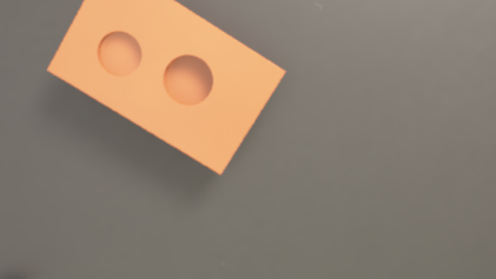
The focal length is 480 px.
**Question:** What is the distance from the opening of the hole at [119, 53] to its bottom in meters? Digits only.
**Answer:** 0.004

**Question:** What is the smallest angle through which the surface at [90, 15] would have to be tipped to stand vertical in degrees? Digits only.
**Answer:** 90

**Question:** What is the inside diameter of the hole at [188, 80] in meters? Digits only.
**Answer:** 0.021

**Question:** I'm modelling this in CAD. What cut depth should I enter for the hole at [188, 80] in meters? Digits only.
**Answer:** 0.008

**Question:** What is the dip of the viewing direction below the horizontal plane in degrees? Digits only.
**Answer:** 80

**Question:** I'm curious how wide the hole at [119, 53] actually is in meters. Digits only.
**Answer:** 0.018

